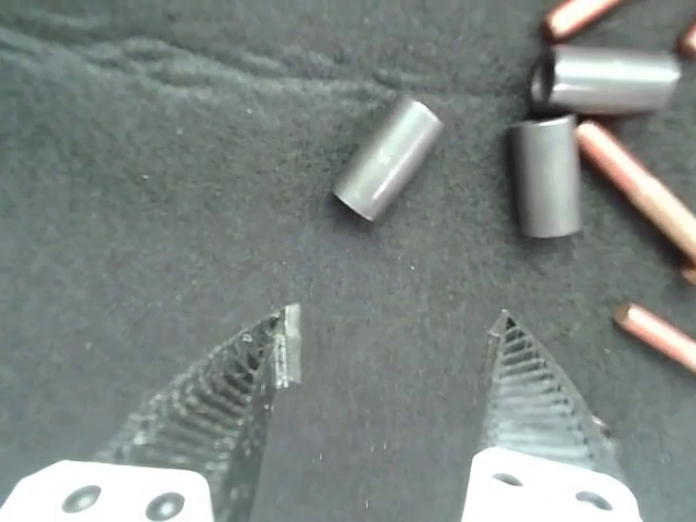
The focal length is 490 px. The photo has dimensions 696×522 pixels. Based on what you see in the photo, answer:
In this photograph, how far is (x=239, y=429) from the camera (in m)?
0.093

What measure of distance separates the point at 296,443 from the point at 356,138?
104 mm

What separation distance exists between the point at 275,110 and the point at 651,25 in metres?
0.112

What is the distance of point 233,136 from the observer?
14.5 centimetres

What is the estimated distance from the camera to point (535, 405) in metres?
0.095

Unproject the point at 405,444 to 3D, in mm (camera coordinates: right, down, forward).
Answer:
(20, 63, 171)

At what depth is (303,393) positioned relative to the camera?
0.540ft

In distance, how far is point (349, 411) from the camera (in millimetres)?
167

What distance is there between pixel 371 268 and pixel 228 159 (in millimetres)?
55

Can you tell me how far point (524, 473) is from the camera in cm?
7.8

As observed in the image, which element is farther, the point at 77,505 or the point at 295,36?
the point at 295,36

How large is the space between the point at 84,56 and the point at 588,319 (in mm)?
173

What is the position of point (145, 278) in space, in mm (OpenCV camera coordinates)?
(-63, 5, 153)

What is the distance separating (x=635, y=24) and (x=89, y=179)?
0.166 m

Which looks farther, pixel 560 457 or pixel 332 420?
pixel 332 420

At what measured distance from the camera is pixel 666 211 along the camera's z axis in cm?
14.8

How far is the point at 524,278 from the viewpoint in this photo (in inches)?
6.24

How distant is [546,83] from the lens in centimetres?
13.5

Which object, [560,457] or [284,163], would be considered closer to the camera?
[560,457]

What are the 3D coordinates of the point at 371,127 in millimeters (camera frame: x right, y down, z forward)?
(7, -40, 146)

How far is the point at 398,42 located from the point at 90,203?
0.102 metres
